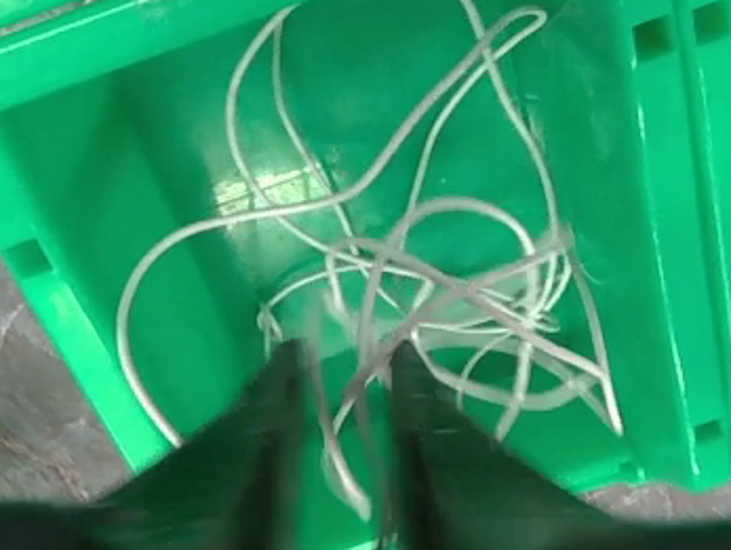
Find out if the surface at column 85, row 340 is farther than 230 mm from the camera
No.
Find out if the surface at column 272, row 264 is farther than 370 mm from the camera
No.
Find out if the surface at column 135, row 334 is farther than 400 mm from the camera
No.
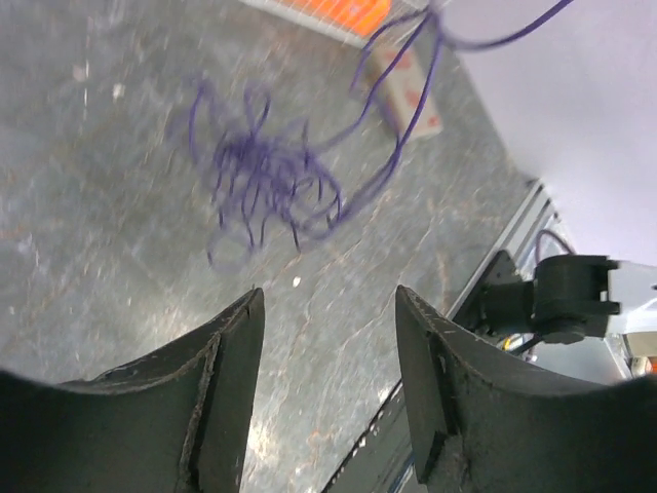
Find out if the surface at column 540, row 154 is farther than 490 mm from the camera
Yes.
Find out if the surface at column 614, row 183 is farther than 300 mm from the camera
Yes.
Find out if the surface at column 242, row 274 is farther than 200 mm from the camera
Yes.
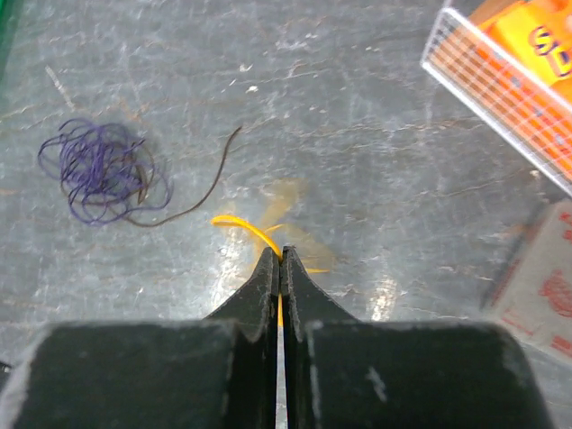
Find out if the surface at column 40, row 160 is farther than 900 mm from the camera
No.
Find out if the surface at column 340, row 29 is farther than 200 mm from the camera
Yes.
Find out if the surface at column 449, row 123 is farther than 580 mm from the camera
No.
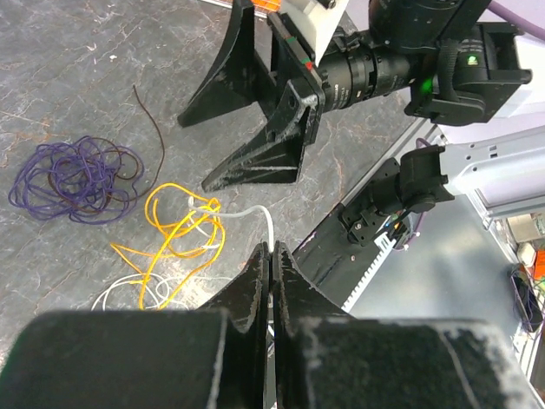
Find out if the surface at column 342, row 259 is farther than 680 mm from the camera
No.
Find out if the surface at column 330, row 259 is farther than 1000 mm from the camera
No.
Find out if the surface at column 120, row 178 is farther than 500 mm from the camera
No.
